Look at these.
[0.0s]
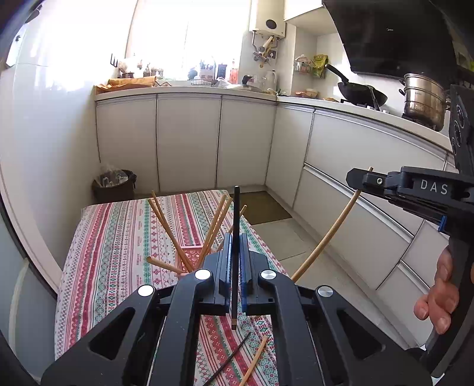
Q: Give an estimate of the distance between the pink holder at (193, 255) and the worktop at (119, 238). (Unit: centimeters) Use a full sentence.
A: A string stretched from the pink holder at (193, 255) to the worktop at (119, 238) would measure 27.6cm.
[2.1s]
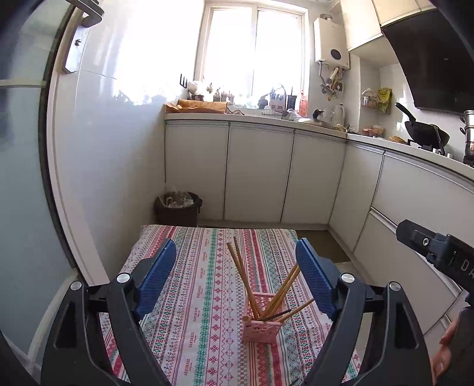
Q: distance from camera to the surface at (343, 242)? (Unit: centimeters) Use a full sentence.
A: From the viewpoint of this photo, the surface at (343, 242) is 104.7cm away.
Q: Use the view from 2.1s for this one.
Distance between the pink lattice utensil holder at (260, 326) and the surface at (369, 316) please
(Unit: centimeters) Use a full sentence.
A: The direct distance between the pink lattice utensil holder at (260, 326) and the surface at (369, 316) works out to 74.8cm.
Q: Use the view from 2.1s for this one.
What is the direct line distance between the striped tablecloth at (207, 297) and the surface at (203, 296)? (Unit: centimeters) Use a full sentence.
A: The surface at (203, 296) lies at a distance from the striped tablecloth at (207, 297) of about 1.2cm.
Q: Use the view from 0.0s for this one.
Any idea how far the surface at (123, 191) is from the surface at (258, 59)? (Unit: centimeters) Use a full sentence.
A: Between the surface at (123, 191) and the surface at (258, 59), the distance is 159.8cm.
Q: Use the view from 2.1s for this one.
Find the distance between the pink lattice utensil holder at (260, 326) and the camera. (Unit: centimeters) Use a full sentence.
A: The distance between the camera and the pink lattice utensil holder at (260, 326) comes out to 26.5cm.
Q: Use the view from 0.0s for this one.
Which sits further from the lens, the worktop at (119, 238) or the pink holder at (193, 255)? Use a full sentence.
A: Between the pink holder at (193, 255) and the worktop at (119, 238), the one lying at greater depth is the worktop.
